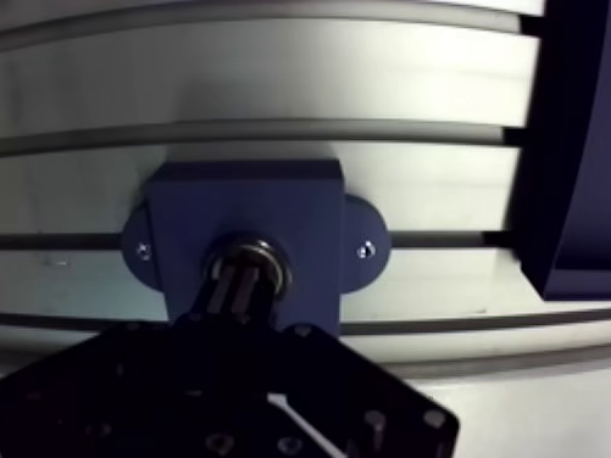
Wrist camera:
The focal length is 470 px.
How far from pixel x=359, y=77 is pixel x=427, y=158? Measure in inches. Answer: My estimate is 1.8 inches.
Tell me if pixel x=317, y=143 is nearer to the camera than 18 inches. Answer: yep
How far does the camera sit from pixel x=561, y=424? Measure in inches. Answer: 9.9 inches.
